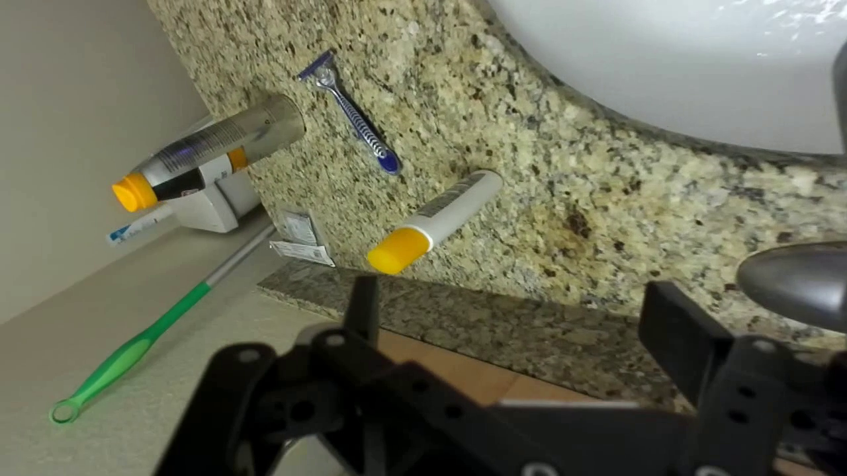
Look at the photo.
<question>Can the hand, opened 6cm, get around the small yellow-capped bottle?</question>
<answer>Yes</answer>
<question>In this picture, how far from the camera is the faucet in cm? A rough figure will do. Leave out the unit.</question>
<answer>24</answer>
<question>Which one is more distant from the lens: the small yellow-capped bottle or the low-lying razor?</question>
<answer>low-lying razor</answer>
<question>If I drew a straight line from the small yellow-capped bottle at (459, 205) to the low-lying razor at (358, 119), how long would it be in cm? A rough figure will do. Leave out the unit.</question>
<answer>16</answer>
